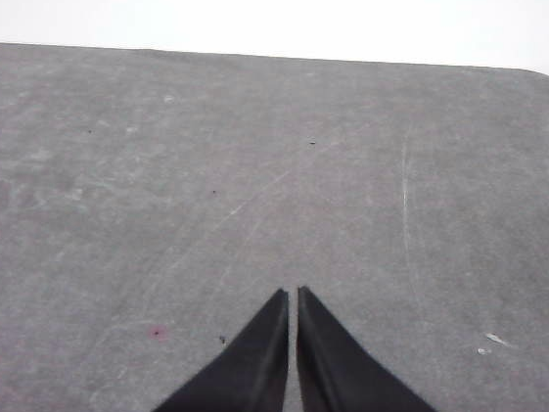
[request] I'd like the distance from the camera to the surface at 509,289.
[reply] approximately 29 cm
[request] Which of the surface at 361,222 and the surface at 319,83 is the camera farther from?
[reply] the surface at 319,83
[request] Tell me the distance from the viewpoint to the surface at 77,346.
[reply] approximately 24 cm
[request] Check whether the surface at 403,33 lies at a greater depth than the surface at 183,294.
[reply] yes
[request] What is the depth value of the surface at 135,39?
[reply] approximately 68 cm
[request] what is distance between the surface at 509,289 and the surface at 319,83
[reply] approximately 39 cm
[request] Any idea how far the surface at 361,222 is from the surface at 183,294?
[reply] approximately 15 cm
